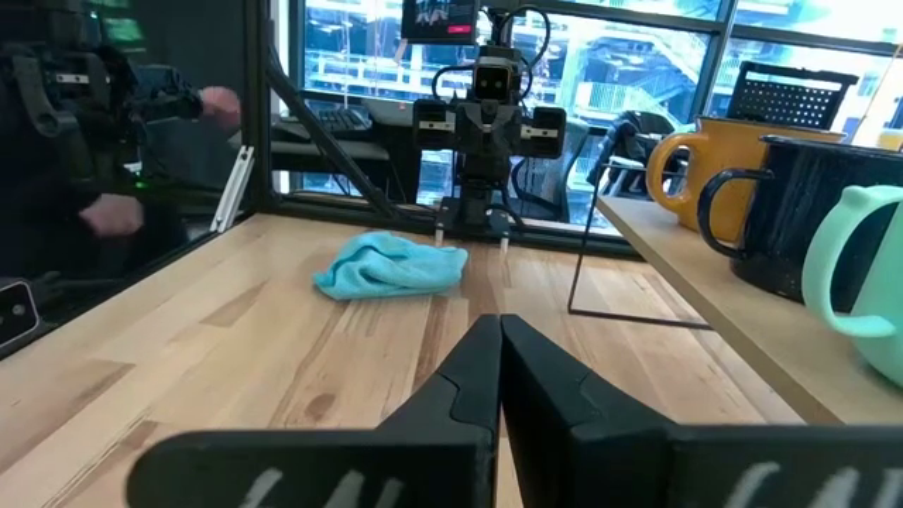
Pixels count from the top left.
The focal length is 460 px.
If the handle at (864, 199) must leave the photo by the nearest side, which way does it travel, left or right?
right
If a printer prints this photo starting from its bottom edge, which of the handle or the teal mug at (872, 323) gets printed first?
the teal mug
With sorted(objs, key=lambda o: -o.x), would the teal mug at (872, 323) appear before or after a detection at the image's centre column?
before
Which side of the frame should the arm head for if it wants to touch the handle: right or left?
right
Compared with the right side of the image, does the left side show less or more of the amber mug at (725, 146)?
less
